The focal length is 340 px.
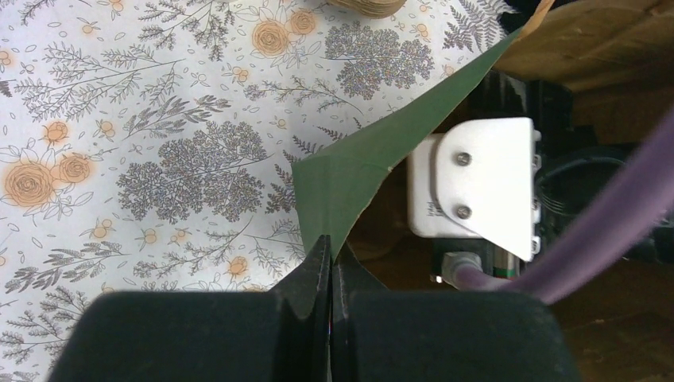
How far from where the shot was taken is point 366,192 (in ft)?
0.380

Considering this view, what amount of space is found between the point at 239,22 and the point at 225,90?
0.248 feet

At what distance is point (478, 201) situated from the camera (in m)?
0.130

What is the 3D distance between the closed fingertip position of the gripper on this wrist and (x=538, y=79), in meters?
0.150

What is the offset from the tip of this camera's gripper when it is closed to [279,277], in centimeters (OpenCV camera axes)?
(-6.3, 7.1, 22.5)

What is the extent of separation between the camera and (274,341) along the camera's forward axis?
1.41 inches

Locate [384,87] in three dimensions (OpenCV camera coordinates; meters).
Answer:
(0.053, -0.125, 0.397)

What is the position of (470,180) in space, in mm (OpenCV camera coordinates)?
(50, -6, 130)

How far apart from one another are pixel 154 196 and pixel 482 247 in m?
0.328

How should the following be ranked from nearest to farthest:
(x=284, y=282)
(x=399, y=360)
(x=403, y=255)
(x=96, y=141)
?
(x=399, y=360)
(x=284, y=282)
(x=403, y=255)
(x=96, y=141)

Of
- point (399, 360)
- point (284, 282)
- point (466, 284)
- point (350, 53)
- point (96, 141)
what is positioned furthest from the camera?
point (350, 53)

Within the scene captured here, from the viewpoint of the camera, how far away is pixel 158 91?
0.351 m

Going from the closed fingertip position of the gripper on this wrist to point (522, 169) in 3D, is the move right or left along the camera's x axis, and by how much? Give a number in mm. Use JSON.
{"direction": "right", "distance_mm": 71}

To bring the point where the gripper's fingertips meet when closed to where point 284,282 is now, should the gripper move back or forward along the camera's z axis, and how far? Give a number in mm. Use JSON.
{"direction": "back", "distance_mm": 59}

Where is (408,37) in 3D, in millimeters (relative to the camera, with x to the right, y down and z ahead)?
(83, -186, 403)

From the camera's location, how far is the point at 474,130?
0.129 metres

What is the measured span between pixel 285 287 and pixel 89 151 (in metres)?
0.350

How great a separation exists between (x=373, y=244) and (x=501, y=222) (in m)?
0.224

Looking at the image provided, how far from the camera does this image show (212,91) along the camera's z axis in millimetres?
361

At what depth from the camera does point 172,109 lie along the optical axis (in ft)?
1.160

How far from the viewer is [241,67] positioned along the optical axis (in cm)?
36.7

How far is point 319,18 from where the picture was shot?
0.383m

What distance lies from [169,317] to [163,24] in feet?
1.334

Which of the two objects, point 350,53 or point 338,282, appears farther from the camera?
point 350,53

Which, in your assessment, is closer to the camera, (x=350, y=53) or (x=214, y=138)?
(x=214, y=138)

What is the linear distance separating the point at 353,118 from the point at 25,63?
0.329 meters

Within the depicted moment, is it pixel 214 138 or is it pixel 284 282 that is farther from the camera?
pixel 214 138
